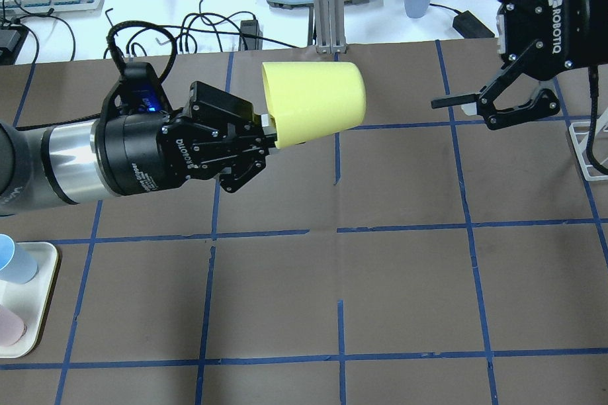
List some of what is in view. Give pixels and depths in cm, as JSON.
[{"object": "aluminium frame post", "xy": [330, 31], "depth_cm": 100.5}, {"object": "blue cup on desk", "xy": [415, 8], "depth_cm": 118.0}, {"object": "black power adapter", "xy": [466, 22], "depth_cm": 116.1}]
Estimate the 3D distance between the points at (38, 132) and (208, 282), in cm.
46.7
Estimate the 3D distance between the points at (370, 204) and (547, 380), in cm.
43.1
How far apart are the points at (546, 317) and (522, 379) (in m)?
0.117
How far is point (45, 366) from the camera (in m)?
0.805
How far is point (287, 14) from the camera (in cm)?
123.7
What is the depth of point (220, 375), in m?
0.784
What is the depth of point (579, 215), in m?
0.867
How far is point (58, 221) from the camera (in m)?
0.928
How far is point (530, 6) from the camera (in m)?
0.357
